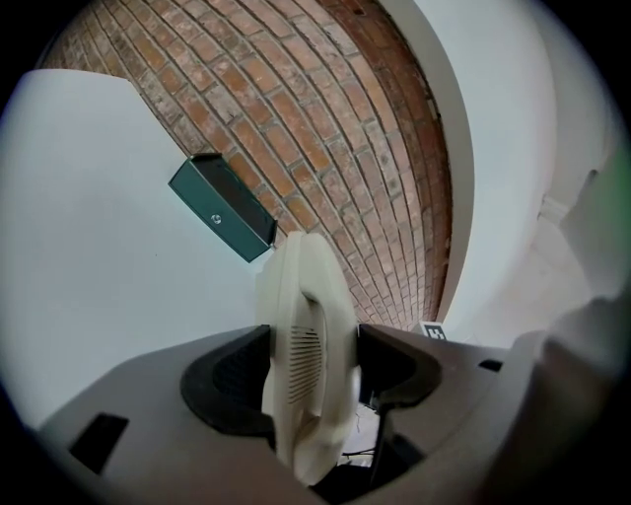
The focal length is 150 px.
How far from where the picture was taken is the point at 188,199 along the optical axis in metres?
0.230

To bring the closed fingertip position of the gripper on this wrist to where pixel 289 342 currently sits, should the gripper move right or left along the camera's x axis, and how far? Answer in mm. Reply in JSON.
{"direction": "left", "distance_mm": 23}

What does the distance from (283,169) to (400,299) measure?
961 mm

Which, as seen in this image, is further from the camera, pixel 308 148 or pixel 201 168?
pixel 308 148

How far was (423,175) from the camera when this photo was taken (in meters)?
0.420

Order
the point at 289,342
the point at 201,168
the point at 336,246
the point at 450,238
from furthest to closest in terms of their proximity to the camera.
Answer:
1. the point at 450,238
2. the point at 336,246
3. the point at 201,168
4. the point at 289,342

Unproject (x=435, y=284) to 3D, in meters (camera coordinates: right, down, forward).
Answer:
(0.823, 0.216, 0.851)

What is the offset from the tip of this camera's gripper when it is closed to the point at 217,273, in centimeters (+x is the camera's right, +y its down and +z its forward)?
(-19.0, -1.5, 13.7)

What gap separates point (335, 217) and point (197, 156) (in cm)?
39.5

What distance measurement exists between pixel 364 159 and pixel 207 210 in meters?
0.419

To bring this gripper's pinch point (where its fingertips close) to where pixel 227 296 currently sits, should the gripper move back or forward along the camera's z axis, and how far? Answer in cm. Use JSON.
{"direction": "forward", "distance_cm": 13.3}

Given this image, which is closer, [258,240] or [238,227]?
[238,227]

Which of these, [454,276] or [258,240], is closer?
[258,240]

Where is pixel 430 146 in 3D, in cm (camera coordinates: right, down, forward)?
(38.6, -35.9, 36.2)

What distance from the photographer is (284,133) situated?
0.311 m

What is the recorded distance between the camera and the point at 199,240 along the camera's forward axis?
241mm

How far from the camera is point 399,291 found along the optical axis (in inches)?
31.49

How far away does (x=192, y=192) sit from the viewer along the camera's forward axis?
0.738ft

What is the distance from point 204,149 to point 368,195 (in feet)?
1.608

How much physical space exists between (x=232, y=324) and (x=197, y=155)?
31.6 centimetres

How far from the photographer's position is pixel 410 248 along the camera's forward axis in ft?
2.001

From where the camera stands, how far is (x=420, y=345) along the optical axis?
0.049 m

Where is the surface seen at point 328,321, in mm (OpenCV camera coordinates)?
(8, 39, 81)

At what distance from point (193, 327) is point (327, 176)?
44.6 centimetres

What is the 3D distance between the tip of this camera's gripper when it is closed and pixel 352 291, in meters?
0.639

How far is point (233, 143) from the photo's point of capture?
0.982 feet

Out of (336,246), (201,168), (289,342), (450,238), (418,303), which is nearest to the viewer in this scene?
(289,342)
